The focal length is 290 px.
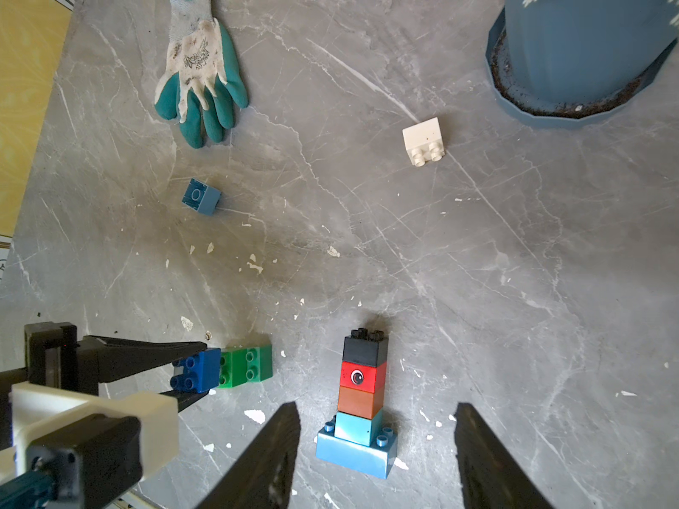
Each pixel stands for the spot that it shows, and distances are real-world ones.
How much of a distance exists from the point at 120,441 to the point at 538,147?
12.88 inches

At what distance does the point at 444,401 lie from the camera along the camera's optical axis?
0.240 meters

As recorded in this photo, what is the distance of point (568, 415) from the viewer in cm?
20.2

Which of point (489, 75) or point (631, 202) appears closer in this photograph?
point (631, 202)

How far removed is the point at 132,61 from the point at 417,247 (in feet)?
1.786

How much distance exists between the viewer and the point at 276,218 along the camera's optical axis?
1.119ft

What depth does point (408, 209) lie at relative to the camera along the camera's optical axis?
0.278 meters

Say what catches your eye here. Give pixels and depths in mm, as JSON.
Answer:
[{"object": "long green brick", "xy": [253, 366], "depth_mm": 291}, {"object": "white brick", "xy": [423, 140], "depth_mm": 246}, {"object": "loose blue square brick", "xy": [201, 197], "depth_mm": 365}]

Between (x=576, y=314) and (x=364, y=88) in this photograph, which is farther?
(x=364, y=88)

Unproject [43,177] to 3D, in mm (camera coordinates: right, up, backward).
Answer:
(-505, 124, -557)

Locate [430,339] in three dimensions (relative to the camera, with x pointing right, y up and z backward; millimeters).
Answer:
(84, -72, -251)

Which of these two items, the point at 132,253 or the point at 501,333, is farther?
the point at 132,253

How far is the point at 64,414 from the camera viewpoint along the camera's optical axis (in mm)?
133

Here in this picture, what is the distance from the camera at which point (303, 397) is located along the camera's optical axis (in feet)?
0.967

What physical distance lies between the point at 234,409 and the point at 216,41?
1.399ft

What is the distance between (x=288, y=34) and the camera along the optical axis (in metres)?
0.375

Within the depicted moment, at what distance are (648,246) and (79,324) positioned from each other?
0.671m

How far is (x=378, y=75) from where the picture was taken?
0.314m
